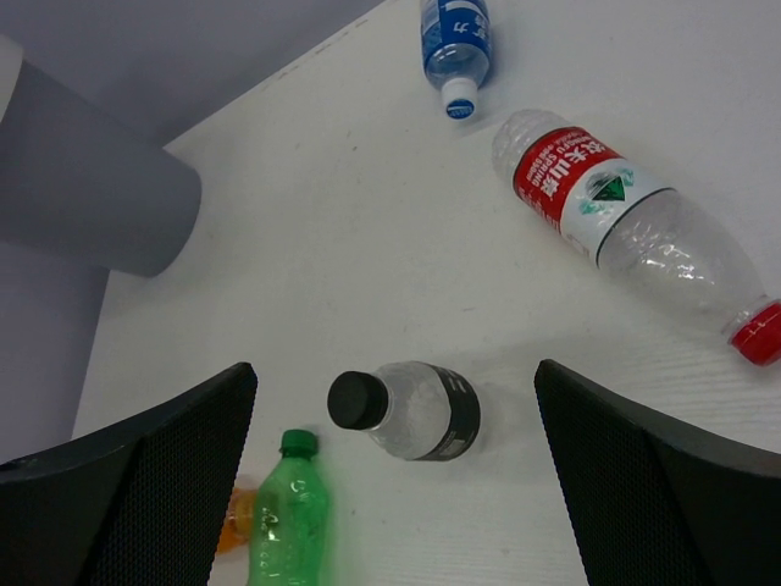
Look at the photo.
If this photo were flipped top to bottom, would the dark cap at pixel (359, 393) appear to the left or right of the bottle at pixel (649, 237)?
left

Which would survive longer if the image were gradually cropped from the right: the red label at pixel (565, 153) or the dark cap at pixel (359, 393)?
the dark cap

